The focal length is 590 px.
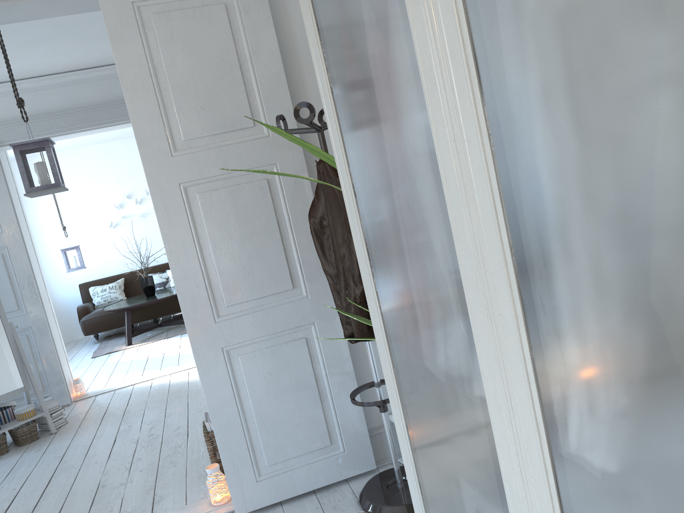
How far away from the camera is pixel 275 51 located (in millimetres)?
2516

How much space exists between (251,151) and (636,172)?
65.1 inches

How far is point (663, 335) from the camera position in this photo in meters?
2.44

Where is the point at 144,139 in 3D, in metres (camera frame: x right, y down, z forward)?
(-0.80, -0.52, 2.41)

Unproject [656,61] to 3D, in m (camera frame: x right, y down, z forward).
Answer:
(1.31, -0.86, 2.46)

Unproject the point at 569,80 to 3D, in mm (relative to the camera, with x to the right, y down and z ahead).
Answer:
(1020, -838, 2655)

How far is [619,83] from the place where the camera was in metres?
2.55

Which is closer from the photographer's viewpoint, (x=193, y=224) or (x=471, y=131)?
(x=471, y=131)

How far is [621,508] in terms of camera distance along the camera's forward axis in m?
2.40

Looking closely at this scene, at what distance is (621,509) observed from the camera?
2.41m

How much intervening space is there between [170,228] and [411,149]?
4.72ft

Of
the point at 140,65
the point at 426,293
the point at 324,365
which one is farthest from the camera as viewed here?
the point at 426,293

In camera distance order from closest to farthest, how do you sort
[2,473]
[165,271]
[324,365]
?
[324,365]
[2,473]
[165,271]

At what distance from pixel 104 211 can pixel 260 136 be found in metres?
7.27

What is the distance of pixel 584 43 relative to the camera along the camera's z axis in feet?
8.53

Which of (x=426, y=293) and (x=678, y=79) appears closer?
(x=678, y=79)

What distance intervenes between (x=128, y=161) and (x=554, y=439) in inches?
311

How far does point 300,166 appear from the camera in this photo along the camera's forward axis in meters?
2.58

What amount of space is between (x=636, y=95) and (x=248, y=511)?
2.46m

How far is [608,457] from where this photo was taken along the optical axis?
2410mm

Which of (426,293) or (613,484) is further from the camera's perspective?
(426,293)

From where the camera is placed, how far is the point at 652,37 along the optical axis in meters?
2.45

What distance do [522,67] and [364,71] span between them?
98 cm
